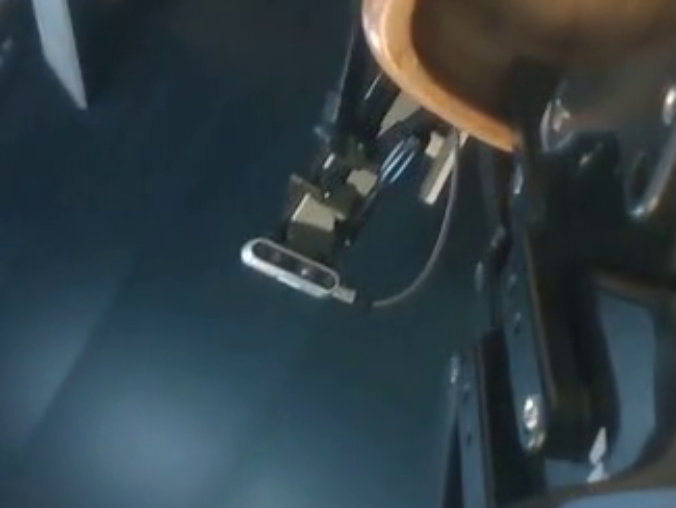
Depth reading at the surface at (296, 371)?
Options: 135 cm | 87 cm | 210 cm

210 cm

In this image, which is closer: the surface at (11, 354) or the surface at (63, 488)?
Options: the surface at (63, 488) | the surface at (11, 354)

the surface at (63, 488)

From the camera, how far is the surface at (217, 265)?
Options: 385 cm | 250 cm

250 cm

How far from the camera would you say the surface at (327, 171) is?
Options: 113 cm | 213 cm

113 cm

